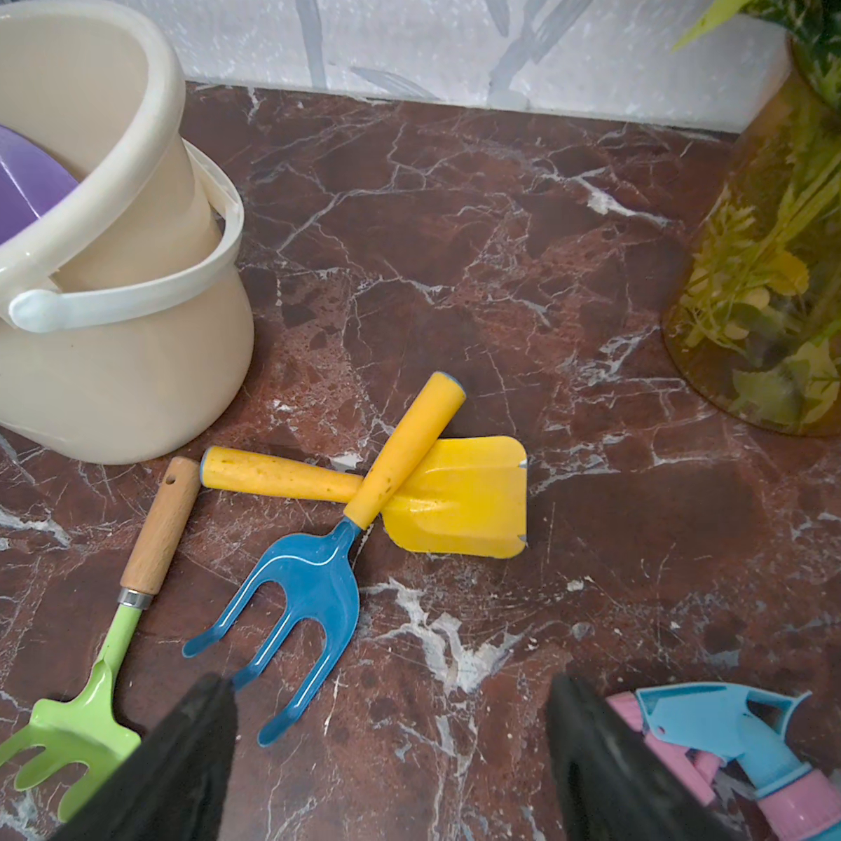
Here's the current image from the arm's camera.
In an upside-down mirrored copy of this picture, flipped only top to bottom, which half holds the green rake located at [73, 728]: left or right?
left

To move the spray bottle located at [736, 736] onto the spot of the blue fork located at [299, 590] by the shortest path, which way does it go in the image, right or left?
left

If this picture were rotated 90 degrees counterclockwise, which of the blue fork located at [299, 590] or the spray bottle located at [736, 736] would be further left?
the blue fork

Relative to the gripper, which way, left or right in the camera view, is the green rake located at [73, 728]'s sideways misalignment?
left

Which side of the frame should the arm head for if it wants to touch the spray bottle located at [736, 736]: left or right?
right

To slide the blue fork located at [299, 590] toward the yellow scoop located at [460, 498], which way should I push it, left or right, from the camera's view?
right

